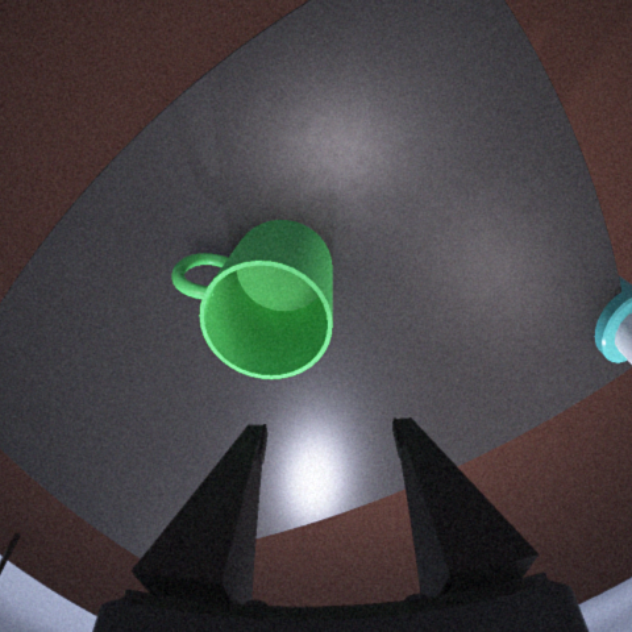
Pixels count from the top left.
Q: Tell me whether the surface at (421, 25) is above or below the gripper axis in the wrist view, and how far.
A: Estimate: 0.206 m up.
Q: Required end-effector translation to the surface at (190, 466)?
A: 0.180 m left, 0.303 m down and 0.243 m forward in the hand's frame.
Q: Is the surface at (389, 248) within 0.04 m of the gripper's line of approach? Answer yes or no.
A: No
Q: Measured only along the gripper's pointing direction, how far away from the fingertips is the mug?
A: The mug: 0.224 m.
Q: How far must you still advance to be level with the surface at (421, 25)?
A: Still 0.214 m.
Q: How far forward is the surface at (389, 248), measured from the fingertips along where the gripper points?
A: That'd be 0.222 m.
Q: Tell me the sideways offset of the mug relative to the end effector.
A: Estimate: 0.052 m left.
